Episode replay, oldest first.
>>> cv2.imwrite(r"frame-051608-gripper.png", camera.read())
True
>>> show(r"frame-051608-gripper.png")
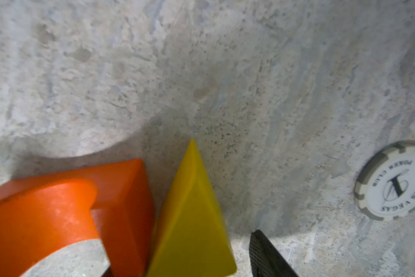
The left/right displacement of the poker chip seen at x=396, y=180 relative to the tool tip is 102 millimetres to the right.
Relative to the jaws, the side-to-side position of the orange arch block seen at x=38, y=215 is 56 millimetres to the left.
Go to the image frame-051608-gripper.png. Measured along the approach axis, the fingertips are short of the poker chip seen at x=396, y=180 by 12 millimetres.
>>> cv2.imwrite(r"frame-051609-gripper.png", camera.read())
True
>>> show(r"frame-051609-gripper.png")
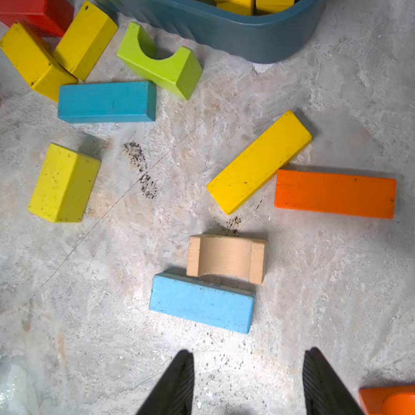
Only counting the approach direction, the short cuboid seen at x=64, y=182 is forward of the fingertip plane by 144 millimetres.
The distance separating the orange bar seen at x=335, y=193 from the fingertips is 146 millimetres.
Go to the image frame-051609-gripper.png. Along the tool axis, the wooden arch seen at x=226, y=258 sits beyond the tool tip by 117 millimetres.
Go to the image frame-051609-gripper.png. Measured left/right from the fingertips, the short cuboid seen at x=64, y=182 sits 150 millimetres to the left.
